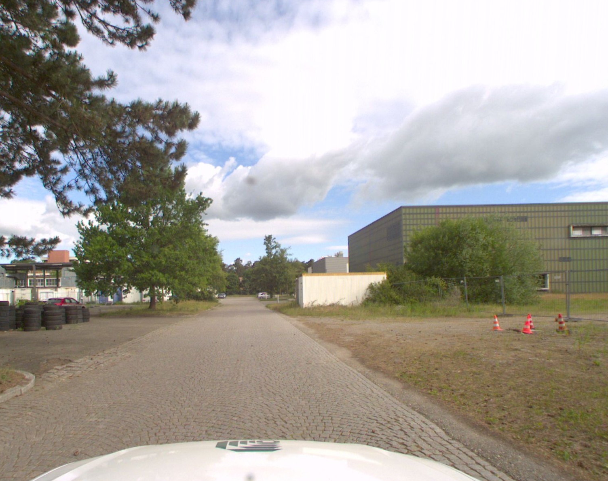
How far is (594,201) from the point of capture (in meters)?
48.5

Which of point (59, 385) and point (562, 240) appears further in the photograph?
point (562, 240)

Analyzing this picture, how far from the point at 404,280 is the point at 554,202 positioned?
2761cm

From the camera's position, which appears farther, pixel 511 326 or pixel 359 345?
pixel 511 326

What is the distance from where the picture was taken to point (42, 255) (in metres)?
10.2

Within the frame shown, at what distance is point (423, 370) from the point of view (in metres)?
7.59

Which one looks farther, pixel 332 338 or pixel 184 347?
pixel 332 338

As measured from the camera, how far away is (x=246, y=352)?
9.64 meters

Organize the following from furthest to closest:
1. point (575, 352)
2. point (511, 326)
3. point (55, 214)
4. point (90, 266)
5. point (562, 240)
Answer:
point (562, 240) → point (90, 266) → point (511, 326) → point (575, 352) → point (55, 214)

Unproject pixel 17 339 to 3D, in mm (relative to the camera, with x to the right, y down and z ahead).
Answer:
(-10144, 3374, 12172)

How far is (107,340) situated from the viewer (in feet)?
39.8

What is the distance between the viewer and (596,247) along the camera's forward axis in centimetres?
4792

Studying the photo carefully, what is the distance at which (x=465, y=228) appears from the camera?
29.5m

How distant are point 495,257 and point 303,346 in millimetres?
22692

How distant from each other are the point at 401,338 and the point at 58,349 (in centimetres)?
1016

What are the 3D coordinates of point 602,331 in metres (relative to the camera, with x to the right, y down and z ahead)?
(8.35, 2.67, 12.44)

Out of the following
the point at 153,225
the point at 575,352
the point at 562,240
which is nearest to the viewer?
the point at 575,352

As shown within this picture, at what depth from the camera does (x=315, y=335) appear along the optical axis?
13339 mm

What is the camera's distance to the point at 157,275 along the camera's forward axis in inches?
966

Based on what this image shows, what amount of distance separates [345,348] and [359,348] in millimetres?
358

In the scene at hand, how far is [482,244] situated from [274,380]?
2513 cm

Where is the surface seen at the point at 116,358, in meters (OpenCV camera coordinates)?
(-4.58, 2.80, 8.71)

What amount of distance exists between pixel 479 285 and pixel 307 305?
11790mm
